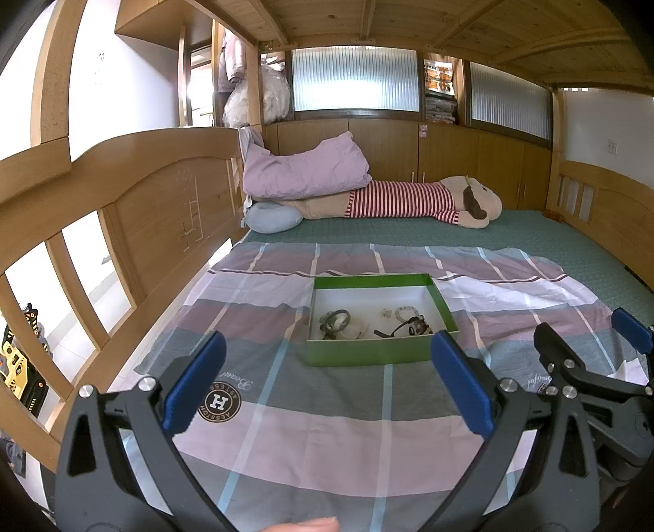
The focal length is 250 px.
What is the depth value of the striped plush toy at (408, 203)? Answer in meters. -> Around 1.104 m.
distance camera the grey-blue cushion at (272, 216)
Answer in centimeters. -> It's roughly 99.3 cm from the lens.
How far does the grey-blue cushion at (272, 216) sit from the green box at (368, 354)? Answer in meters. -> About 0.734 m.
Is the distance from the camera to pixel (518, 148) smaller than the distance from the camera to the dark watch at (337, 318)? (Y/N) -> N
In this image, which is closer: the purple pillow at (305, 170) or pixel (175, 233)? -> Pixel (175, 233), by the look of it.
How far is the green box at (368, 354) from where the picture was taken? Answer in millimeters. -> Approximately 413 mm.
